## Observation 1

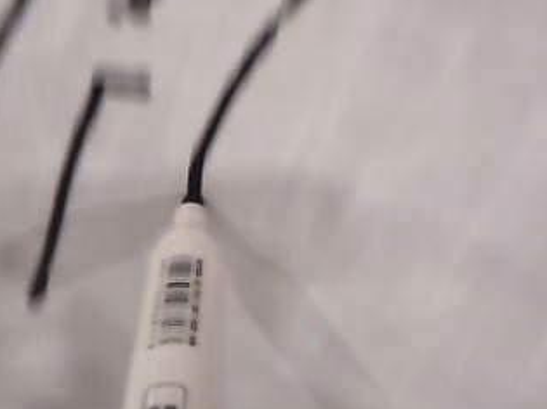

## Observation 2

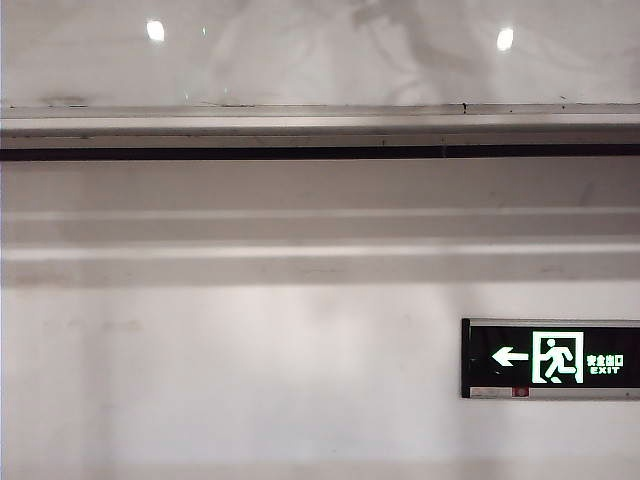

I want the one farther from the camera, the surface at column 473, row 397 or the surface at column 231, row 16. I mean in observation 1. the surface at column 473, row 397
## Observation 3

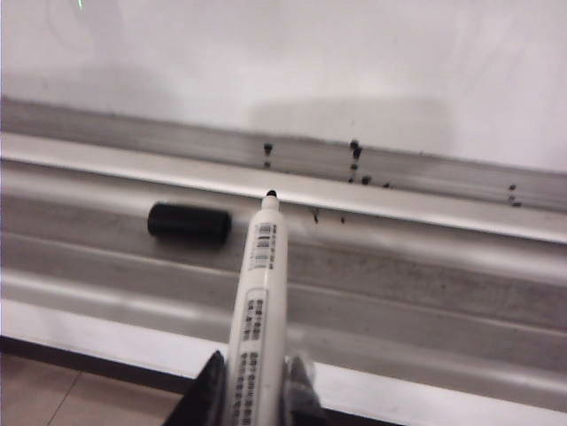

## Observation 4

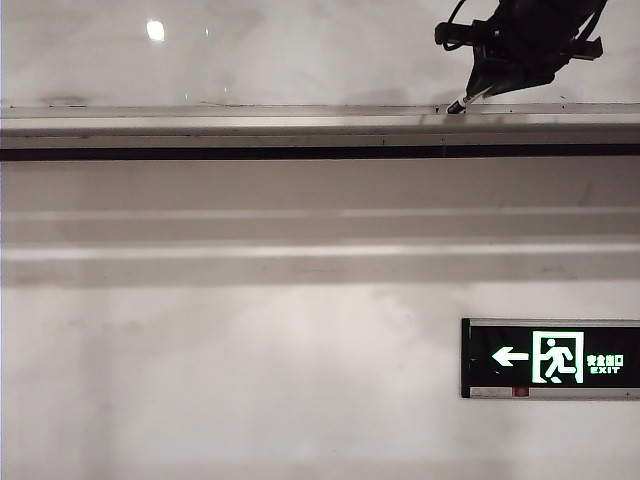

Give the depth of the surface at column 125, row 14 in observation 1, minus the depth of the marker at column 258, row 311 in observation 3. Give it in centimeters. 5 cm
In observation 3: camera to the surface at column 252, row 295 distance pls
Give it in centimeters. roughly 11 cm
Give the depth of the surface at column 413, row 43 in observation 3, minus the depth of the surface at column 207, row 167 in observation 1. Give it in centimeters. -3 cm
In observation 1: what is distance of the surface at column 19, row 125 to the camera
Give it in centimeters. roughly 17 cm
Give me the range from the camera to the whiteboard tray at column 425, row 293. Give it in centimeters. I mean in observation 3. roughly 15 cm
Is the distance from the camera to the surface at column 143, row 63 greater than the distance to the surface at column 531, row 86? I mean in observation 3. yes
